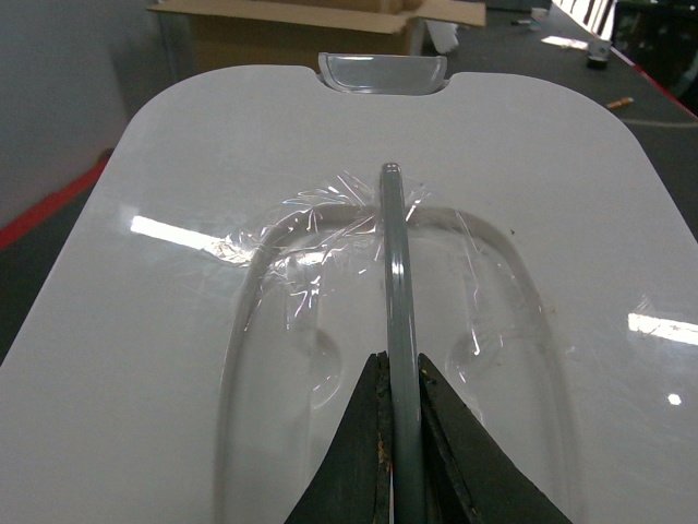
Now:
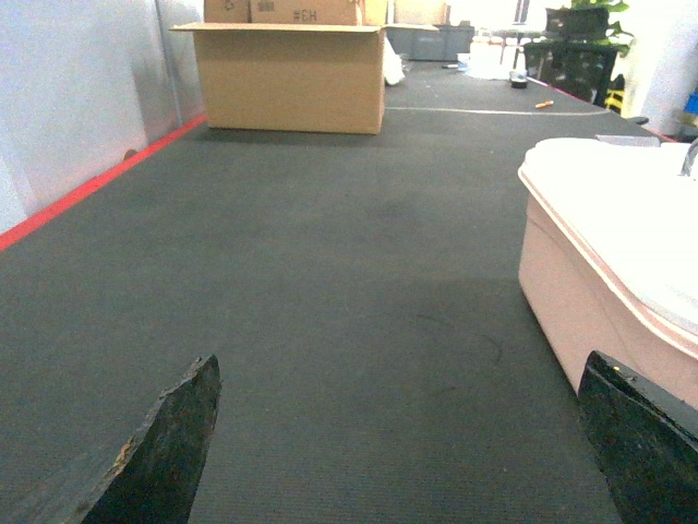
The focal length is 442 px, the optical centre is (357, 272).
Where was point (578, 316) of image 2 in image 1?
out of view
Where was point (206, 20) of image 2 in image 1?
out of view
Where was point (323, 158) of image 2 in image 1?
hidden
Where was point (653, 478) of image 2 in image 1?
on the gripper
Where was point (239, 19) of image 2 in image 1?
out of view
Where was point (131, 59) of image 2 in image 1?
[109, 40]
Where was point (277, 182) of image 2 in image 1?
hidden
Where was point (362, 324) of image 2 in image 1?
out of view
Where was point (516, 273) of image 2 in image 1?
hidden
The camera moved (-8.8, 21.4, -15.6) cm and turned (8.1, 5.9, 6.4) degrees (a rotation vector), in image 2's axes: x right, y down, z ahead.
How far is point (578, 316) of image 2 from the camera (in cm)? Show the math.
Same point in image 1: out of view, so can't triangulate
Estimated depth: about 34.8 cm
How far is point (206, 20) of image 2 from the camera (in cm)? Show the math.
Same point in image 1: out of view, so can't triangulate
Estimated depth: about 108.3 cm
